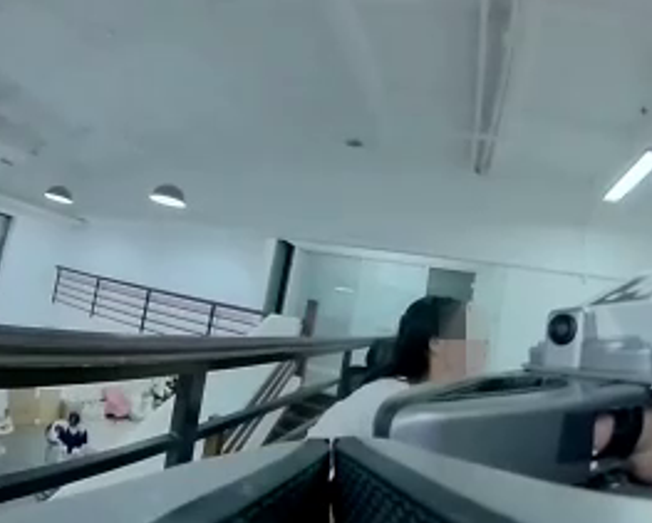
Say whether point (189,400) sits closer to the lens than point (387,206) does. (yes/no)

yes

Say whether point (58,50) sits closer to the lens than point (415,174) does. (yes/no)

yes

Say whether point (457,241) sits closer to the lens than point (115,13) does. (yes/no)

no

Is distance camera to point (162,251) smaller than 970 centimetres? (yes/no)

yes

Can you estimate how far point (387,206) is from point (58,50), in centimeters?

489 centimetres

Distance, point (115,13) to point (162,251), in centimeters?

410 centimetres

